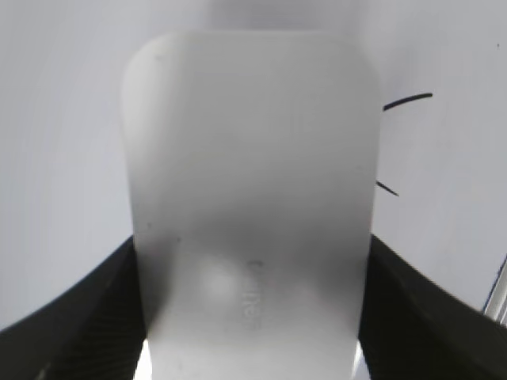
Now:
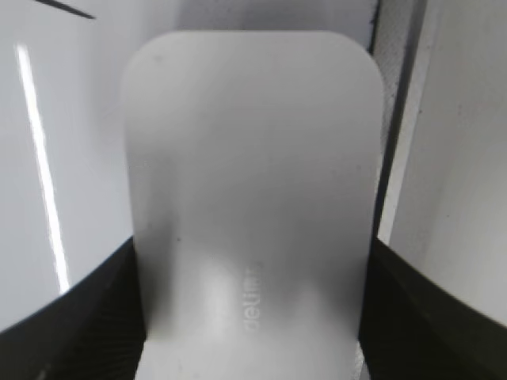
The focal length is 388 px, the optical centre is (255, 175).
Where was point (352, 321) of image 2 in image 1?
moved
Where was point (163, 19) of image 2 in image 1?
[409, 183]
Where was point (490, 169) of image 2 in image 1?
out of view
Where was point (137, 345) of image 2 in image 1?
on the gripper
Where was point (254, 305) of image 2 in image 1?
moved
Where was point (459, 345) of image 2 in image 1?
on the gripper
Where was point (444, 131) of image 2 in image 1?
out of view
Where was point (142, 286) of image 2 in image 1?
on the gripper
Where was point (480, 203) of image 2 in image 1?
out of view
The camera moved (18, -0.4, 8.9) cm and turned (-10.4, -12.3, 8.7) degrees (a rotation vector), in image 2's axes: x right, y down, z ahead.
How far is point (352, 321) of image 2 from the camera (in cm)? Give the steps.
Match in image 1: it moved, so can't triangulate
Depth ≈ 10.7 cm
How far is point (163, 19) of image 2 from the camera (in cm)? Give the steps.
Match in image 1: (409, 183)
Lens distortion: small
Without the rotation = (409, 183) rotated by (10.4, 12.3, -8.7) degrees = (514, 75)
Shift in x = 514 − 163 = 351 px
Pixels from centre = 514 − 255 = 259 px
Depth = (focal length × move right − pixels from centre × move ahead) / shift = (388 × 18 − 259 × 8.9) / 351 = (6984 − 2305.1) / 351 = 4678.9 / 351 = 13.3 cm
